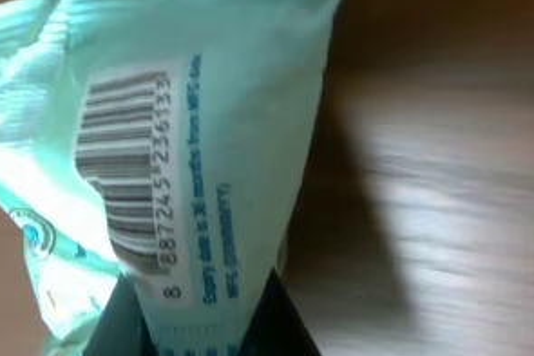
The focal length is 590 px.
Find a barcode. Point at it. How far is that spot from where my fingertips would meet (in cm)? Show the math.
Where the fingertips would meet: pixel (181, 316), depth ≈ 9.5 cm
Barcode: pixel (125, 140), depth ≈ 8.0 cm
Ahead = object depth - fingertip depth = 8.0 - 9.5 = -1.5 cm
Right of the fingertips ≈ -0.8 cm
Down from the fingertips ≈ -2.9 cm
Total distance = sqrt(ahead^2 + right^2 + down^2) = sqrt((-1.5)^2 + (-0.8)^2 + (-2.9)^2) = 3.4 cm
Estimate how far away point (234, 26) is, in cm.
8.7
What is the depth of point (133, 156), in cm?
7.9
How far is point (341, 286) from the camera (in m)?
0.123
